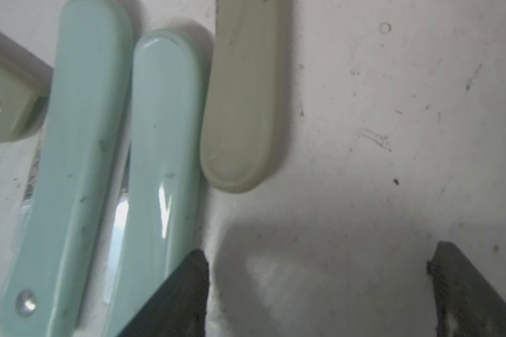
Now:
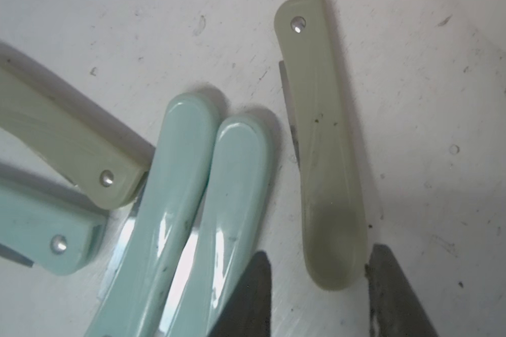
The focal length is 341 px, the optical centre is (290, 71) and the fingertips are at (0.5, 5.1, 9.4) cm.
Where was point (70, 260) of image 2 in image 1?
out of view
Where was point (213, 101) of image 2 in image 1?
out of view
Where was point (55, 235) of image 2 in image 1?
out of view
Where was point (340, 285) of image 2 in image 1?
[242, 186]
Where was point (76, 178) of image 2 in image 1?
out of view
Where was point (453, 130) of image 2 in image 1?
[383, 6]
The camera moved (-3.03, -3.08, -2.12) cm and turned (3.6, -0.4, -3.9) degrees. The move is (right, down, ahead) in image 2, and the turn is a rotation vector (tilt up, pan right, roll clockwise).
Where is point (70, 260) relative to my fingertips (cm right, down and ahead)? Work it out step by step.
In image 1: out of view, so can't triangulate
Depth by eye ≈ 12.4 cm
Right of the camera ≈ -8.0 cm
Down from the camera ≈ 6.5 cm
Offset = (right, down, depth) - fingertips = (-8.0, 6.5, 12.4) - (0.5, 5.1, 9.4) = (-8.5, 1.4, 3.0) cm
If I closed now, would that point be between the fingertips? no
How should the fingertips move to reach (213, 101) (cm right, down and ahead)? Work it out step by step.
In image 1: out of view, so can't triangulate
Depth by eye ≈ 13.8 cm
Right of the camera = (x - centre x) · depth / focal length = (213 - 290) · 13.8 / 341 = -3.1 cm
Down from the camera = (y - centre y) · depth / focal length = (101 - 71) · 13.8 / 341 = 1.2 cm
Offset = (right, down, depth) - fingertips = (-3.1, 1.2, 13.8) - (0.5, 5.1, 9.4) = (-3.6, -3.9, 4.4) cm
If I closed now, would that point be between the fingertips? no
